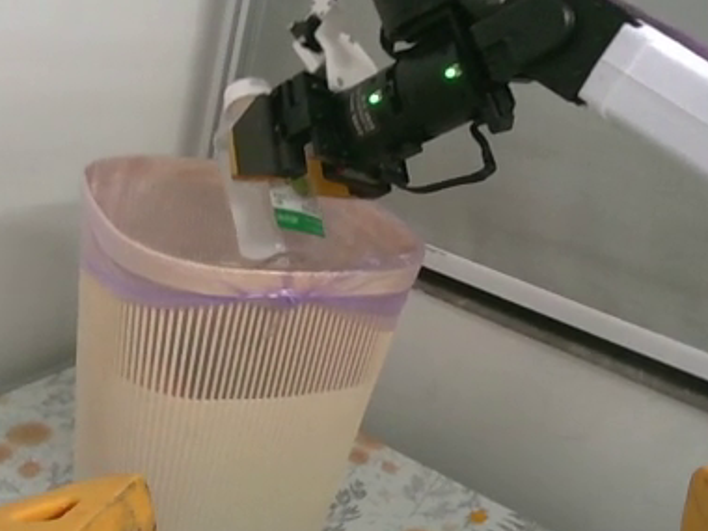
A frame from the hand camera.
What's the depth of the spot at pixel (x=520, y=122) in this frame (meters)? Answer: 0.82
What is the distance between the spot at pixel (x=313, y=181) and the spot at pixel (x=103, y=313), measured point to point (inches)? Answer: 7
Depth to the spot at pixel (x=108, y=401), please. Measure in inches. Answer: 21
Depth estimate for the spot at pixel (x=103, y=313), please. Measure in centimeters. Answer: 52
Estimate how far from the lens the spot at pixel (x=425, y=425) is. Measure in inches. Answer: 39
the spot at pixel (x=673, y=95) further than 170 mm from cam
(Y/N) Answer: Y.
